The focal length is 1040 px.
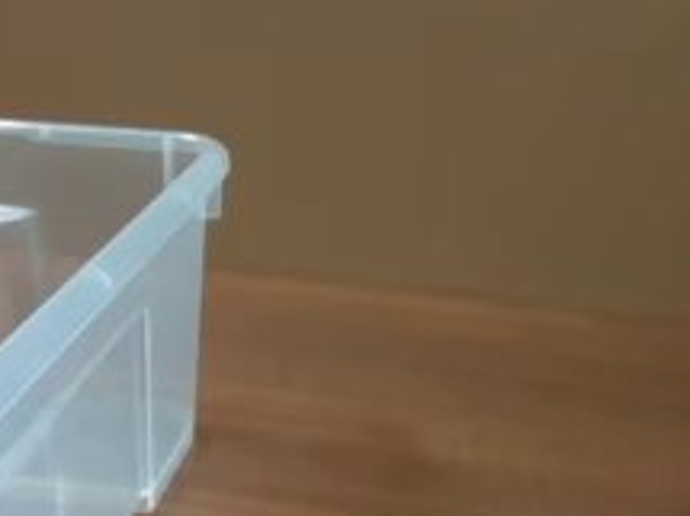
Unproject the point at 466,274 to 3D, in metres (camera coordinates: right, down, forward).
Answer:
(0.076, 0.010, 0.633)

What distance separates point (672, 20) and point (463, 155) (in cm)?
13.6

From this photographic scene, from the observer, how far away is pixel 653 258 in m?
0.602

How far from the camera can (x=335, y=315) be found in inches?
24.05

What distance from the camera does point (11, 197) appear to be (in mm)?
481

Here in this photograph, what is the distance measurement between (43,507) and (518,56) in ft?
1.206

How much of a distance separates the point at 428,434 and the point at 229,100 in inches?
9.66

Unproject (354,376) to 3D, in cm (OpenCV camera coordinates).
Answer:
(0.6, 6.2, 54.4)

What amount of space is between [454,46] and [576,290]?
0.162m

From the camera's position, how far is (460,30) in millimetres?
577

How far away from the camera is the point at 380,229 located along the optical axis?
0.635 meters

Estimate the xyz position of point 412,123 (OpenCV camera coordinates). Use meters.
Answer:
(0.040, -0.077, 0.604)

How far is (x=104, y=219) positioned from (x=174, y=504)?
0.429 feet

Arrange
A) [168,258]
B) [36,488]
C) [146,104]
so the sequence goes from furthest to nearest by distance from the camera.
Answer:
[146,104], [168,258], [36,488]

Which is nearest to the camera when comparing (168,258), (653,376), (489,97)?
(168,258)

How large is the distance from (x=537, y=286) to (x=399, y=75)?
0.151 meters

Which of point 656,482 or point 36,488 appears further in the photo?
point 656,482

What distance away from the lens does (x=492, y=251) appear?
2.046ft

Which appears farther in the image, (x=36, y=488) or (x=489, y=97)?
(x=489, y=97)

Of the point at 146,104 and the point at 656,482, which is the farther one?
the point at 146,104

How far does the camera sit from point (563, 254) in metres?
0.614

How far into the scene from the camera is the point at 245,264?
66.4 cm

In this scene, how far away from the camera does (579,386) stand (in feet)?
1.758
